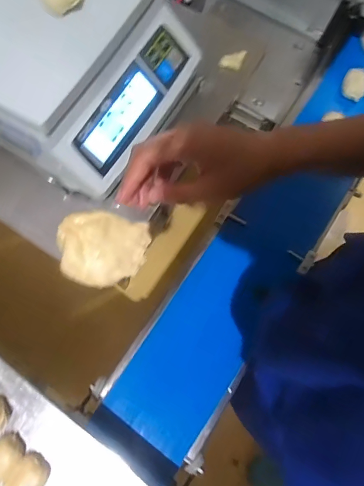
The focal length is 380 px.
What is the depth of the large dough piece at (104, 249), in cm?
47.4
